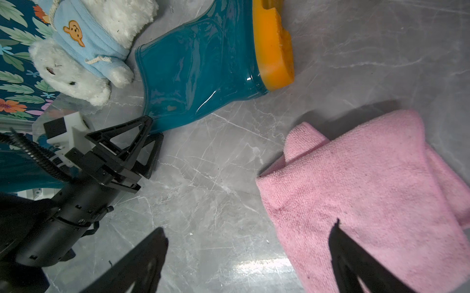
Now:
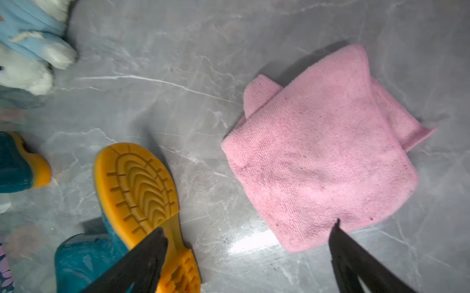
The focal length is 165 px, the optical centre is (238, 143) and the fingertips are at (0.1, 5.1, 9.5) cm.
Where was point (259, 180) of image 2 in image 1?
[294, 226]
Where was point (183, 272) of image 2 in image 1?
out of view
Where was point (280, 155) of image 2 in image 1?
[319, 206]
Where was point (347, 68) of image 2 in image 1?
[400, 132]
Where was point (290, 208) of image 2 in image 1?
[325, 264]
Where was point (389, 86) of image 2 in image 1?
[445, 154]
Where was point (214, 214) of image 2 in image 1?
[239, 247]
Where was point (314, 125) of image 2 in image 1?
[359, 183]
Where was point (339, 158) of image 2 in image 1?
[383, 220]
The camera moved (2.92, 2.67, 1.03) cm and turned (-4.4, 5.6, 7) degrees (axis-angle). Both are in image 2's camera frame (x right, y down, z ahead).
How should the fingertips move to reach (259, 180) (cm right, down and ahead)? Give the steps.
In image 1: (294, 226)
Lens distortion: small
Corrected for the turn = (294, 226) rotated by (4.4, -5.6, -7) degrees = (283, 203)
Parallax in x = 283 - 259 = 24 px
Pixels from centre = 283 - 238 = 45 px
Depth = (focal length * move right - pixels from centre * move ahead) / parallax = (165 * 2.92 - 45 * 1.03) / 24 = (481.8 - 46.35) / 24 = 435.45 / 24 = 18.1 cm
Right of the camera ~ 2.2 cm
Down from the camera ~ 3.7 cm
Offset = (right, down, depth) - fingertips = (2.2, 3.7, 18.1) - (0.1, 5.1, 9.5) = (2.1, -1.4, 8.6) cm
Between the fingers? no
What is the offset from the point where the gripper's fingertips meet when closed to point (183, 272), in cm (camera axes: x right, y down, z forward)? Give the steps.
In image 1: out of view, so can't triangulate
Depth by eye ~ 22.0 cm
Right of the camera ~ -7.4 cm
Down from the camera ~ 16.1 cm
Offset = (right, down, depth) - fingertips = (-7.4, 16.1, 22.0) - (0.1, 5.1, 9.5) = (-7.5, 11.0, 12.5) cm
Between the fingers? no
